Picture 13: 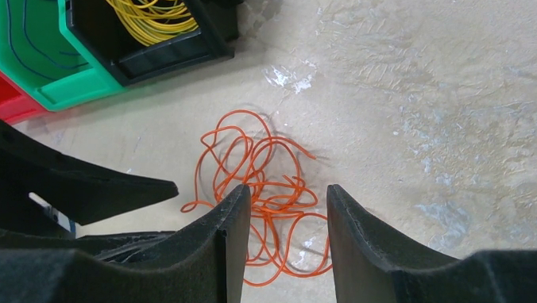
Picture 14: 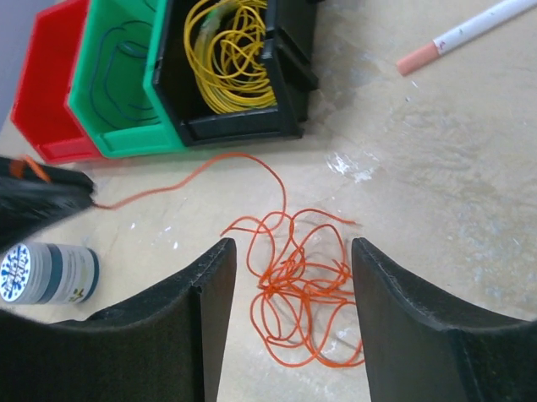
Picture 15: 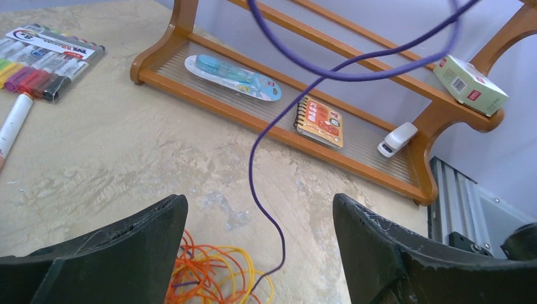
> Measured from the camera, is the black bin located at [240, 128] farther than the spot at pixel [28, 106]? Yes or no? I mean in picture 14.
no
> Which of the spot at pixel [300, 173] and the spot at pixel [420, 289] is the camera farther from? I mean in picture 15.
The spot at pixel [300, 173] is more distant.
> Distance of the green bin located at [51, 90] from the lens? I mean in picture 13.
Depth: 35.9 cm.
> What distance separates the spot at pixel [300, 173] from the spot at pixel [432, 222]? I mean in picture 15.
The distance is about 23.3 cm.
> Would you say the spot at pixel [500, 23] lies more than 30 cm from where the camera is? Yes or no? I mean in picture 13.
no
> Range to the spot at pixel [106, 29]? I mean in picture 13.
Around 29.9 cm.
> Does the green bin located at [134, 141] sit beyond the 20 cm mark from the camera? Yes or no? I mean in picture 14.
yes
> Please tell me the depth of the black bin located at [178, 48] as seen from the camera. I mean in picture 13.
Somewhere near 27.3 cm.
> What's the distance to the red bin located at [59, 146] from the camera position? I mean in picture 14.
Roughly 44.7 cm from the viewpoint.
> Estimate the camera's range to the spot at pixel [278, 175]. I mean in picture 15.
Its depth is about 37.5 cm.
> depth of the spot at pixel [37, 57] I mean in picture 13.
Around 36.7 cm.
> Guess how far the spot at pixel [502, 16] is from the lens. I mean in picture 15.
Looks like 43.9 cm.
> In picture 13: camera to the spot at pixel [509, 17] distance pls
That's 19.1 cm.
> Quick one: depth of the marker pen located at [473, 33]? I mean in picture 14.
Roughly 25.2 cm from the viewpoint.
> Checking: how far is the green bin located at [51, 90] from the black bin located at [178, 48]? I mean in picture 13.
17.2 cm or so.
